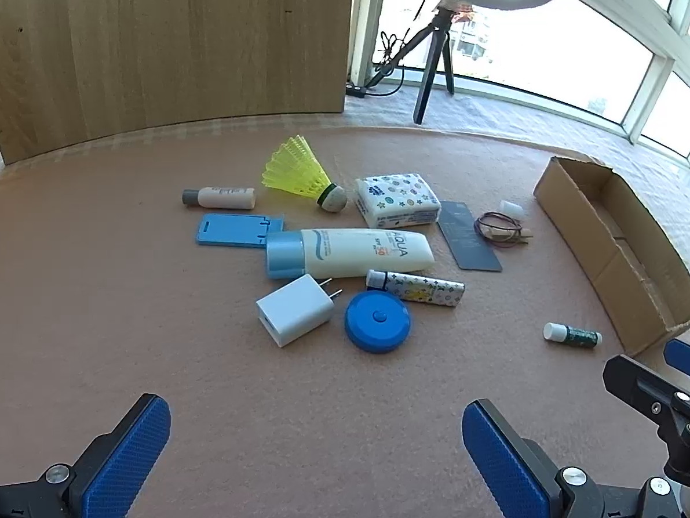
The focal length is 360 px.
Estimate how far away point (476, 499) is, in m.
0.199
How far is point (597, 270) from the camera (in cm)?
30.7
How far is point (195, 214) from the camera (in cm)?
32.8
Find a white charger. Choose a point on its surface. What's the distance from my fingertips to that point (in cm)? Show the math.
Where the fingertips would meet: pixel (316, 386), depth ≈ 13.1 cm
White charger: pixel (300, 307), depth ≈ 25.2 cm
Ahead = object depth - fingertip depth = 25.2 - 13.1 = 12.1 cm
Right of the fingertips ≈ -1.1 cm
Down from the fingertips ≈ -2.5 cm
Straight-line distance = √(ahead² + right² + down²) = √(12.1² + (-1.1)² + (-2.5)²) = 12.4 cm
